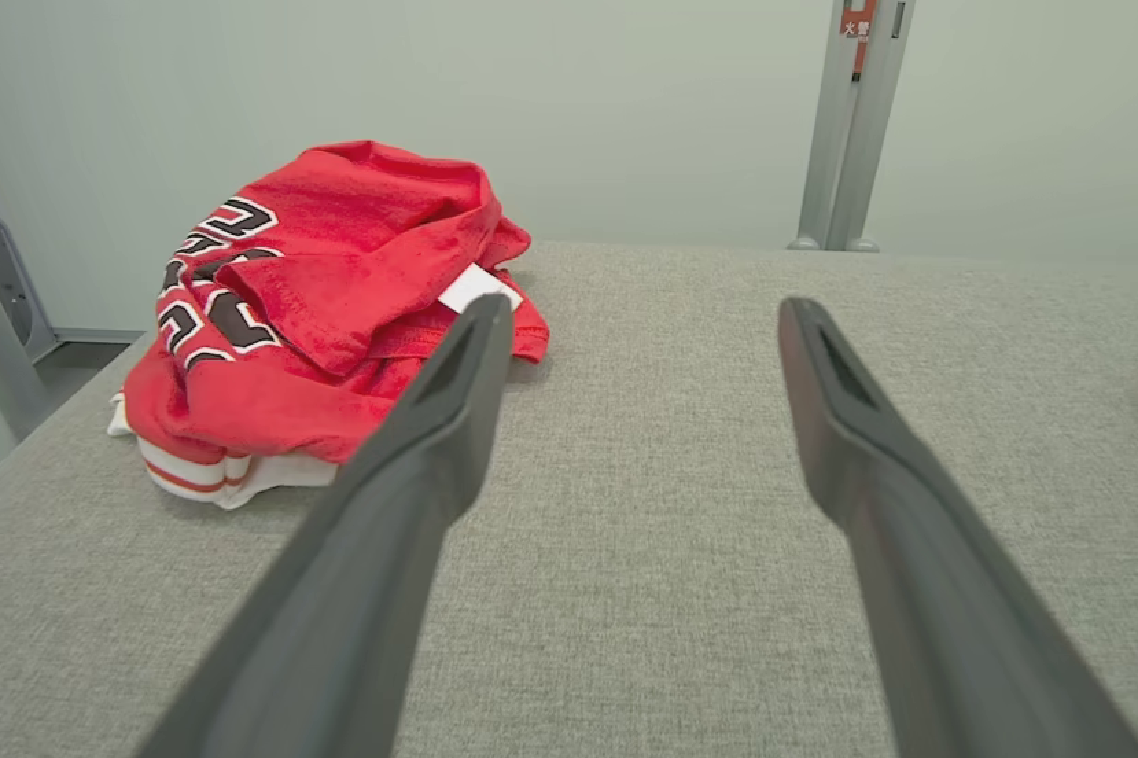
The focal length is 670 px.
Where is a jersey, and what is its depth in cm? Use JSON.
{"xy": [321, 291], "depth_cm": 30.6}
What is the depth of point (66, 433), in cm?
30.7
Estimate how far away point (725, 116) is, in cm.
71.1
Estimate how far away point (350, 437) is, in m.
0.240
